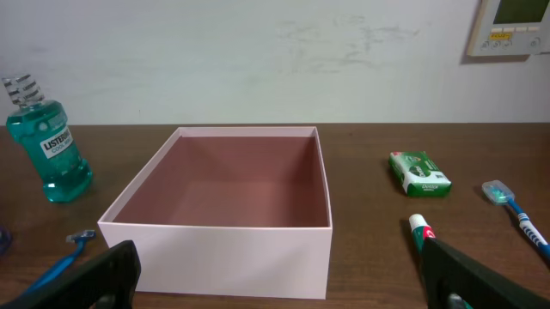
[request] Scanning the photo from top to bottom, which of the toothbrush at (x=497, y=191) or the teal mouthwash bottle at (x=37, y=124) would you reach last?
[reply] the toothbrush
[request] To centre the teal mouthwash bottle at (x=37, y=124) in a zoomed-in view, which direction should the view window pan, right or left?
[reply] left
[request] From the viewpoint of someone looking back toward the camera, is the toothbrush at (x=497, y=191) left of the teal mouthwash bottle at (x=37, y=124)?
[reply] yes
